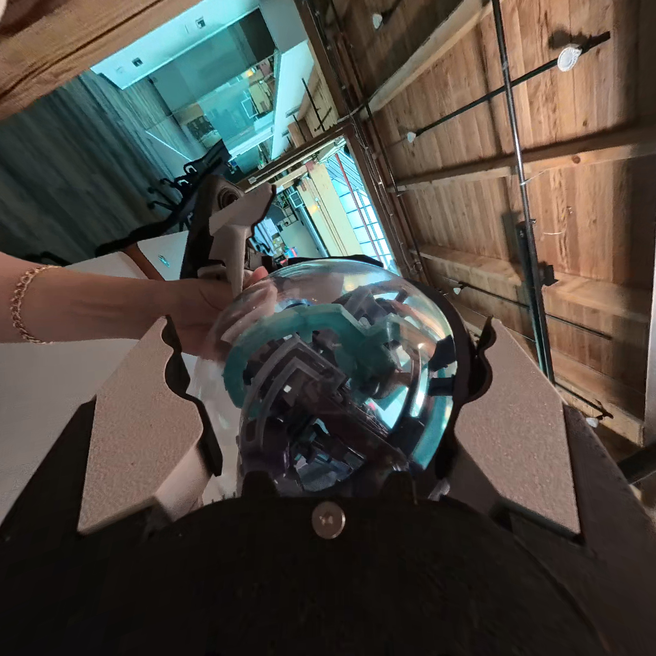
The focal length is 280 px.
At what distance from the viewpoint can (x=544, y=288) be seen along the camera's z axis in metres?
2.908

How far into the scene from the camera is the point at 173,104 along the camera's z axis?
14.220ft

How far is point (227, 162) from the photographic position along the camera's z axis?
3.276 meters

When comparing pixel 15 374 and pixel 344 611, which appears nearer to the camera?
pixel 344 611

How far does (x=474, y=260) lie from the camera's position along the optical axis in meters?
4.066

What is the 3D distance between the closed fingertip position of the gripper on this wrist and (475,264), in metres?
4.450

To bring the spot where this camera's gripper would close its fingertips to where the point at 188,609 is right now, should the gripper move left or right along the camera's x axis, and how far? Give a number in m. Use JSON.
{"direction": "left", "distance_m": 0.020}

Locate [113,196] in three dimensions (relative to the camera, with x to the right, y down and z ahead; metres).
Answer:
(-1.791, -1.097, 2.303)

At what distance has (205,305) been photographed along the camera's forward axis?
0.679ft

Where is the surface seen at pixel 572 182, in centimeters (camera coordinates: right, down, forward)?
(212.4, -126.5, 238.8)

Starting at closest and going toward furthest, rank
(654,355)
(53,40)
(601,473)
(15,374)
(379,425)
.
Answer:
(601,473) < (379,425) < (15,374) < (53,40) < (654,355)

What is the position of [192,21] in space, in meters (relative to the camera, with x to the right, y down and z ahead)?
(-1.762, -3.995, 3.589)

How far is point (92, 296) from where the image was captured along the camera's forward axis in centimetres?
20.5

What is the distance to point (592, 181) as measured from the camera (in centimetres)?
224.4

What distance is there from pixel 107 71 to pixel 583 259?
6097 mm

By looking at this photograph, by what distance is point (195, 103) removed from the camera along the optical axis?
174.34 inches

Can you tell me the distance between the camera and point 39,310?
19.9cm

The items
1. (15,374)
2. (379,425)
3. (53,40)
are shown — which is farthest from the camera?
(53,40)

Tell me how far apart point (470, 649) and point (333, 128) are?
577.1 cm

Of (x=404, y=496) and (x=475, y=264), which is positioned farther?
(x=475, y=264)

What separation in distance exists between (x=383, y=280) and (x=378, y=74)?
5420 mm

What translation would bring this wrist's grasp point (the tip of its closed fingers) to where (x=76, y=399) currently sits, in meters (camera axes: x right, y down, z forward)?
(-0.310, 0.103, 0.187)

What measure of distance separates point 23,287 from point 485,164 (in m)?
3.880

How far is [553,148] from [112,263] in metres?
3.260

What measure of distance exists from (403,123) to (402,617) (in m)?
5.269

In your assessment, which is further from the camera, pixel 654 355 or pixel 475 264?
pixel 475 264

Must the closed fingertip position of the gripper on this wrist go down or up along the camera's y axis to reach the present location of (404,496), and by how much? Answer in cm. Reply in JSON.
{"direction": "down", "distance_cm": 4.9}
